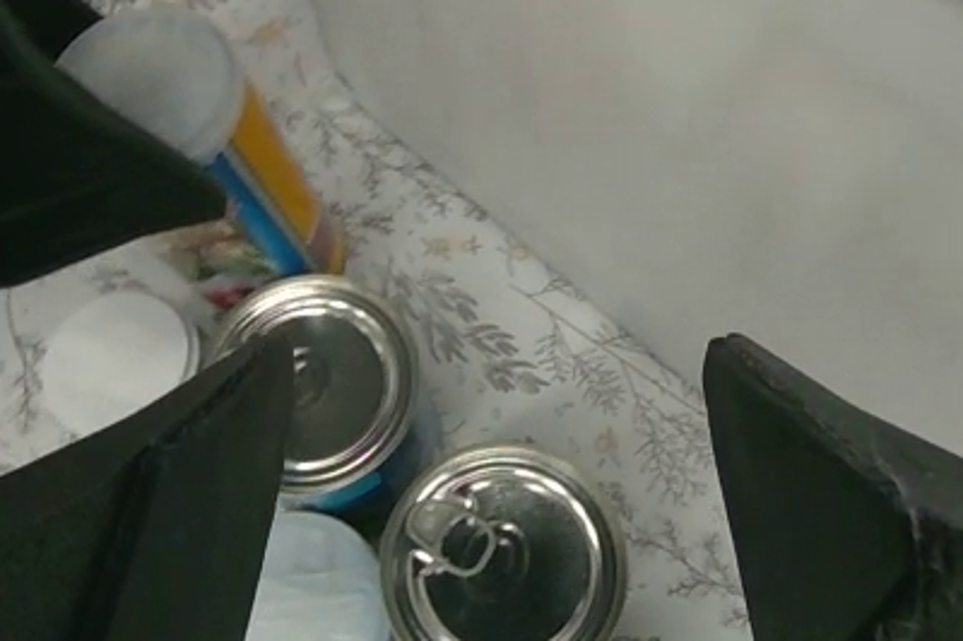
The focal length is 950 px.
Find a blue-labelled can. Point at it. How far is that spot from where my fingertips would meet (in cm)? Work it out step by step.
Where the fingertips would meet: pixel (500, 350), depth ~ 14.9 cm
Blue-labelled can: pixel (501, 543), depth ~ 32.8 cm
Forward = object depth - fingertip depth = 32.8 - 14.9 = 17.9 cm
Right of the fingertips ~ 0.0 cm
Down from the fingertips ~ 9.0 cm
Straight-line distance = sqrt(forward**2 + right**2 + down**2) = sqrt(17.9**2 + 0.0**2 + 9.0**2) = 20.0 cm
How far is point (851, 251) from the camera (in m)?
0.277
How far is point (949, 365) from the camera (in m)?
0.280
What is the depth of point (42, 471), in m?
0.091
